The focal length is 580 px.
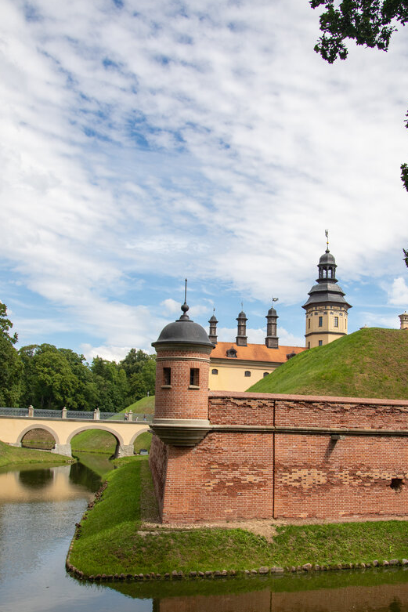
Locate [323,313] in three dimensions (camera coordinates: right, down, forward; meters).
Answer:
(11.98, 0.78, 57.24)

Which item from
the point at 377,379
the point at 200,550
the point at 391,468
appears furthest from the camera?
the point at 377,379

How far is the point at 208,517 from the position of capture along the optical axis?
13.4 m

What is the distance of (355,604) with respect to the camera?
33.8 feet

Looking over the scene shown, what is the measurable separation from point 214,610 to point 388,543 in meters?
5.72

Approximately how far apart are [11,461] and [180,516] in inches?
1260

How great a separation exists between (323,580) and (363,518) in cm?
300

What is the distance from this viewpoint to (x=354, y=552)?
43.1 feet

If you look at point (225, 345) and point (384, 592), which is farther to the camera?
point (225, 345)

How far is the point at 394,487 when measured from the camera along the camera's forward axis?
14962 millimetres

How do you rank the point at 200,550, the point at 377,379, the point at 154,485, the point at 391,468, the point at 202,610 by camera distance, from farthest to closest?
the point at 377,379 > the point at 154,485 > the point at 391,468 > the point at 200,550 > the point at 202,610

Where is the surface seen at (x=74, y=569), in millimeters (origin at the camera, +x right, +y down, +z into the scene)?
(-2834, 5757, 12429)

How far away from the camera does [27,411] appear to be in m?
47.5

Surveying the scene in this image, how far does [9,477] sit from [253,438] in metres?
23.7

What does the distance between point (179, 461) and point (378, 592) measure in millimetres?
5242

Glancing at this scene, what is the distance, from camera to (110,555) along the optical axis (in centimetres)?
1244

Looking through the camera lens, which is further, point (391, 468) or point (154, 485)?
point (154, 485)

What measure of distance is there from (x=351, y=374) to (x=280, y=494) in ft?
38.7

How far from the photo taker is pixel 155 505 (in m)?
16.1

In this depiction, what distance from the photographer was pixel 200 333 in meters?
14.6

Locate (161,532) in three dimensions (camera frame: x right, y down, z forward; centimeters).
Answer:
(-96, 514, 1286)

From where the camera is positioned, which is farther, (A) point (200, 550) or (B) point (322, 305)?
(B) point (322, 305)

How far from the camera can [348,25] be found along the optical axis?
354 inches
